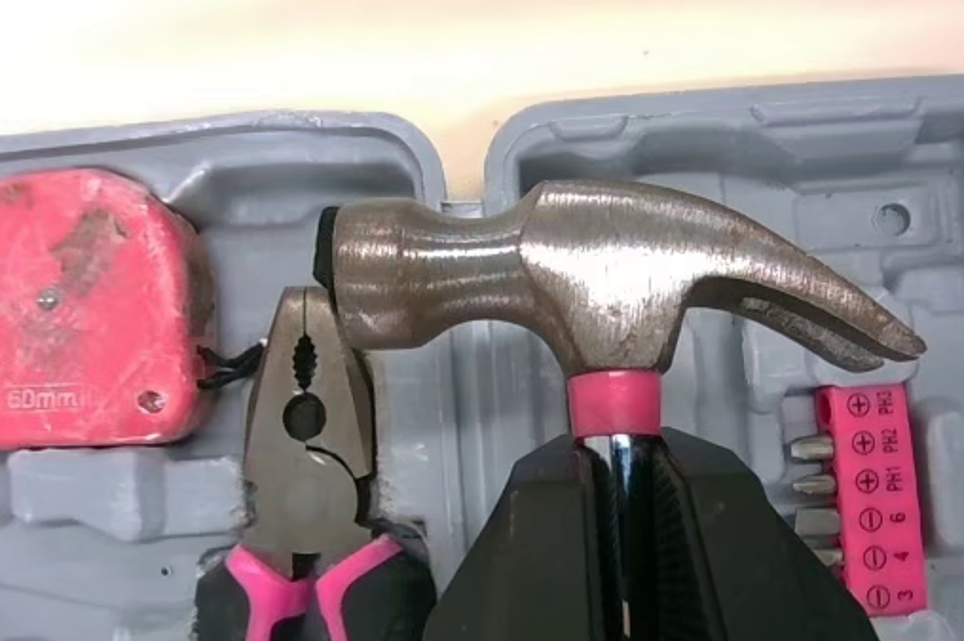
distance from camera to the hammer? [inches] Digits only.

3.6

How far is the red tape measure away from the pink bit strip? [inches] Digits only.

6.6

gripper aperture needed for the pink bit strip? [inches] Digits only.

0.6

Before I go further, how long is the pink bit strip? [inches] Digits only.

1.8

